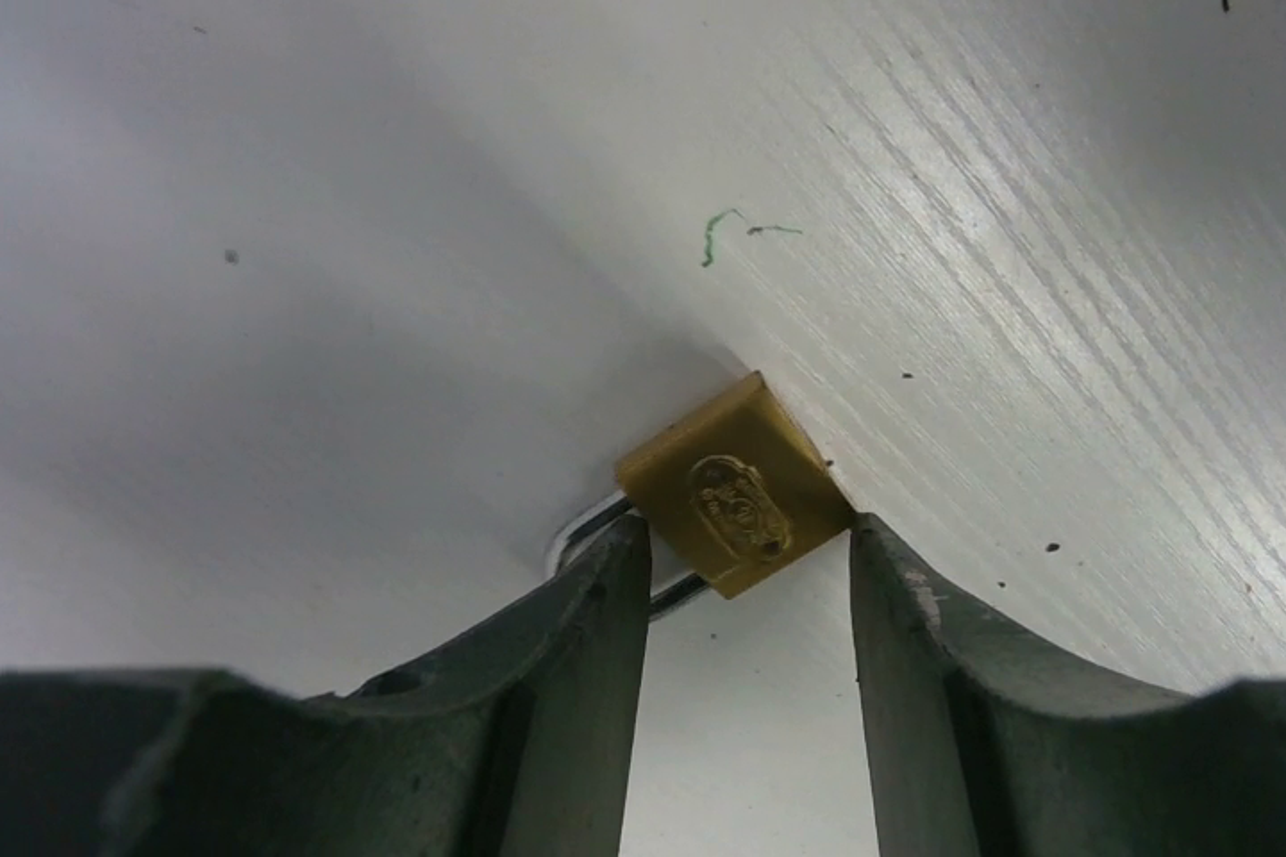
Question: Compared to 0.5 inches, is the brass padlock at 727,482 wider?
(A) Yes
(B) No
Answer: A

